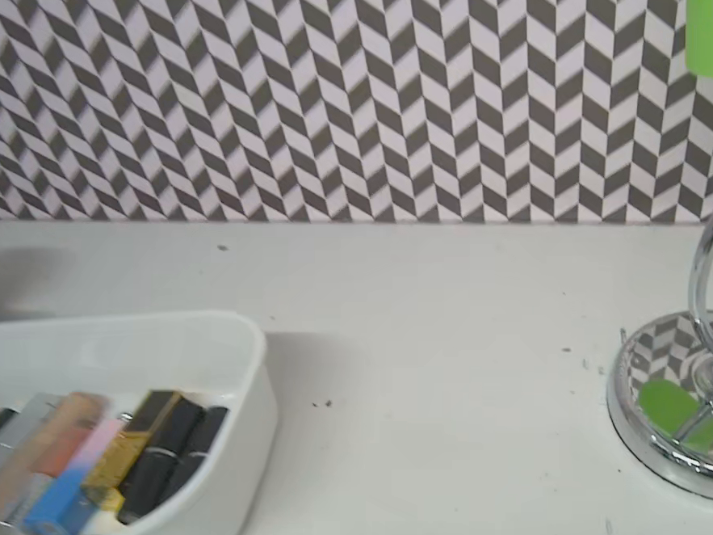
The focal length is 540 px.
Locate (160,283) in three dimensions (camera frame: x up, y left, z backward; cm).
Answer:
(-1.9, 17.2, -55.5)

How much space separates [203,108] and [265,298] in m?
0.21

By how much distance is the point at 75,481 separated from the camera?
353 millimetres

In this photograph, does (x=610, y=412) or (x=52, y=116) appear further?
(x=52, y=116)

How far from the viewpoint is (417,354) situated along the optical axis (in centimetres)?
40.6

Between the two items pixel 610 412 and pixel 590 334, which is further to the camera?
pixel 590 334

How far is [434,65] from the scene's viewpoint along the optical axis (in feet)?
1.70

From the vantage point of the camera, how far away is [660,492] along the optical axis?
0.879 feet

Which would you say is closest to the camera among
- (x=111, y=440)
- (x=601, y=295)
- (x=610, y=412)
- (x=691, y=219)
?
(x=610, y=412)

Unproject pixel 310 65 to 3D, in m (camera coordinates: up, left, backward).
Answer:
(0.171, 0.033, -0.558)

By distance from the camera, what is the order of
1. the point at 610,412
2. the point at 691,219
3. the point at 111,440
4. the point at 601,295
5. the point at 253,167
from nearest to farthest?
the point at 610,412 → the point at 111,440 → the point at 601,295 → the point at 691,219 → the point at 253,167

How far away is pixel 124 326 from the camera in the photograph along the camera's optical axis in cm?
40.2

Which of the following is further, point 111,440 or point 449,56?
point 449,56

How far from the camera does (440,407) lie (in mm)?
359

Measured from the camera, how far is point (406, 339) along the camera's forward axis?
423 millimetres

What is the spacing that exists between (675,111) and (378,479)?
40.1cm

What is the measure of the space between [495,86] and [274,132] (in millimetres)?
230

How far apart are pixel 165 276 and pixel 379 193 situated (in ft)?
0.73

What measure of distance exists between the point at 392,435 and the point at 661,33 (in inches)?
15.11

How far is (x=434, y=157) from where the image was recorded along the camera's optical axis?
562mm

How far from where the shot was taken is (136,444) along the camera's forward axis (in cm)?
36.5

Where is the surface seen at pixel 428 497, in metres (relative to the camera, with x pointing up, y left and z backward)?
(-0.127, -0.043, -0.303)

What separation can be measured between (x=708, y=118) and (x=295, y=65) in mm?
384
